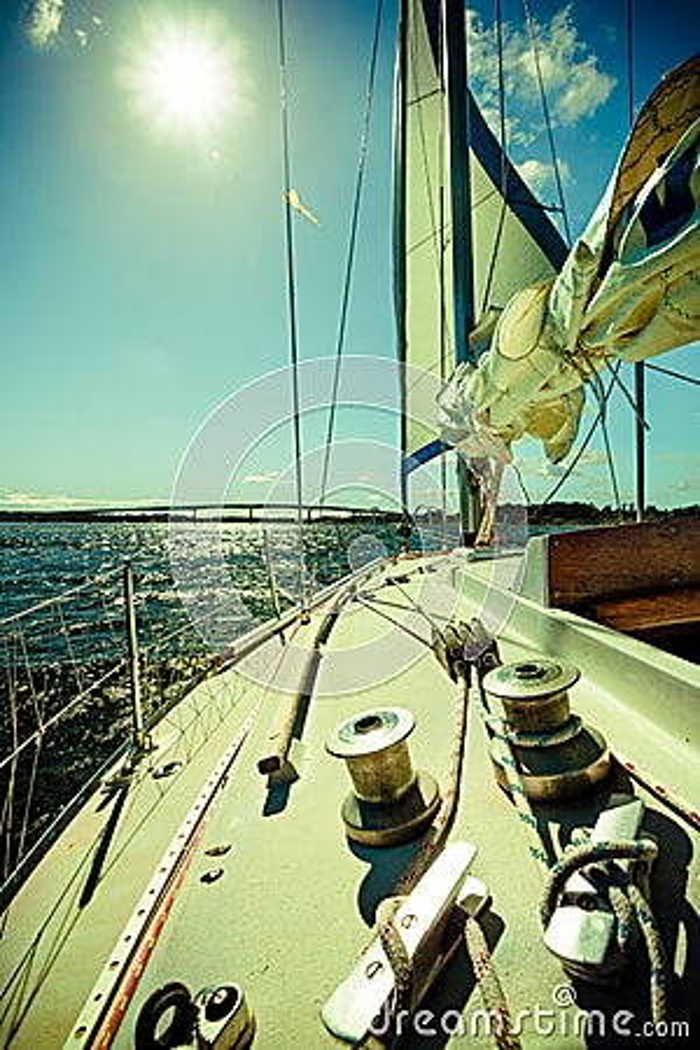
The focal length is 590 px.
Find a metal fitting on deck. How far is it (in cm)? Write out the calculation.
Location: (547, 731)
Edges: (514, 663), (577, 796)
Size in the image = √((577 - 514)² + (796 - 663)²) = 147 px
Real size ≈ 17.1 cm
Distance = focal length × real size / size in the image = 590 × 17.1 / 147 = 68.6 cm
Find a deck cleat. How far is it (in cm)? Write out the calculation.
Location: (418, 943)
Edges: (341, 1039), (474, 848)
Size in the image = √((474 - 341)² + (1039 - 848)²) = 233 px
Real size ≈ 20.3 cm
Distance = focal length × real size / size in the image = 590 × 20.3 / 233 = 51.4 cm
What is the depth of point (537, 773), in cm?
69.7
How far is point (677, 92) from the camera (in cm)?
76.1
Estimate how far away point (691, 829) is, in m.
0.623
